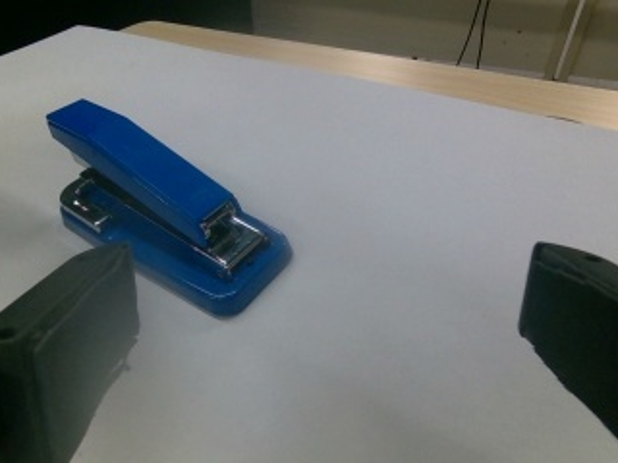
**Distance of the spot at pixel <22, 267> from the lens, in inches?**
About 8.1 inches.

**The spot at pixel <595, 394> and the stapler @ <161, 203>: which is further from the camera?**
The stapler @ <161, 203> is more distant.

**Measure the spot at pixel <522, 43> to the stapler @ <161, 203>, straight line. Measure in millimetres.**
Looks like 1349 millimetres.

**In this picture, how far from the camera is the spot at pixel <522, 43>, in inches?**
Looks like 48.1 inches.

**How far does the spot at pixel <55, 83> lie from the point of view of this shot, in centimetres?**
Approximately 38.1 centimetres.

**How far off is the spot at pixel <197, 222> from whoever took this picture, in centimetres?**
Close to 17.0 centimetres.

